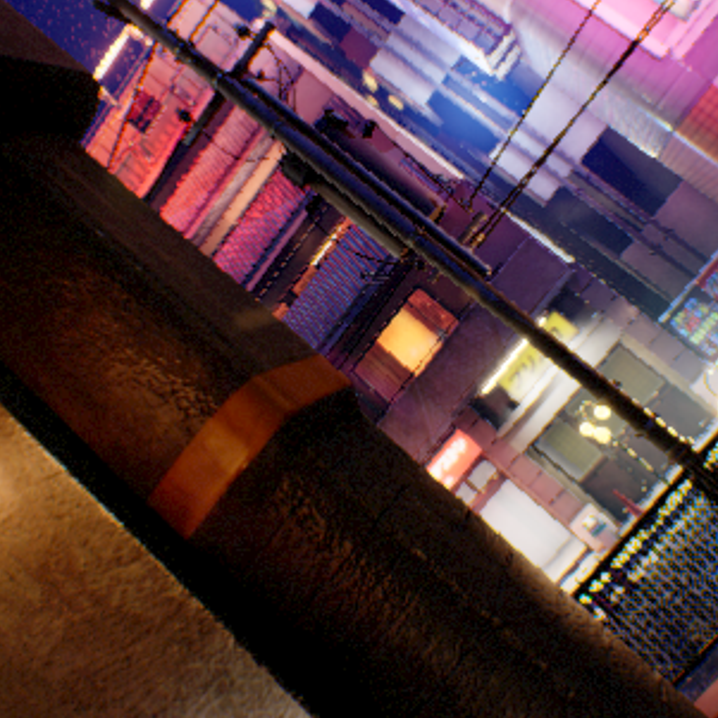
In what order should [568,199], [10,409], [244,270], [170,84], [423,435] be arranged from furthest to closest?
[568,199], [170,84], [244,270], [423,435], [10,409]

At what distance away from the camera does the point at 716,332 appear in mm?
16740

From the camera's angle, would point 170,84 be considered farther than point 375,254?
Yes

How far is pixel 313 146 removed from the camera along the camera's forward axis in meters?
7.38

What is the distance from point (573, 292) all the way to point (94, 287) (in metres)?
13.3

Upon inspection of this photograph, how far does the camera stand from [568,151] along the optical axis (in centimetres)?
2059

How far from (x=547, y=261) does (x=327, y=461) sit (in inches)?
470

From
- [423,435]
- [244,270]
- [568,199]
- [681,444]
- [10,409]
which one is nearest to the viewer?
[10,409]

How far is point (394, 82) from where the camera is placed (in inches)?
858

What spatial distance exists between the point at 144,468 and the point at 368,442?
4.73 ft

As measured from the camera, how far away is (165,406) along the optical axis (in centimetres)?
453

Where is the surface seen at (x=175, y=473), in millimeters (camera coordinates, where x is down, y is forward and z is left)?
(630, 4541, 1041)

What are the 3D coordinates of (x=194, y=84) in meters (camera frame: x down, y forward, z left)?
(-9.29, 25.09, 5.52)

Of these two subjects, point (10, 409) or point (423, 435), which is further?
point (423, 435)

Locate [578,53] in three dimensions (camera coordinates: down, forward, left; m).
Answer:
(-6.72, 15.87, -4.83)

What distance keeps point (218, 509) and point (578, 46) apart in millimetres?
14707

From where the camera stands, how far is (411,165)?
667 inches

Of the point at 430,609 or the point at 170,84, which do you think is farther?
the point at 170,84

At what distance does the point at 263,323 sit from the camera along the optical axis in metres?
5.39

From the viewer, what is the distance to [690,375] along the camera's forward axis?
51.9ft

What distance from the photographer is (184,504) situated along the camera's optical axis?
4.55 m

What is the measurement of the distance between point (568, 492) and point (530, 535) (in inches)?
166

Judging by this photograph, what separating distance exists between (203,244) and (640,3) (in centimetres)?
1425
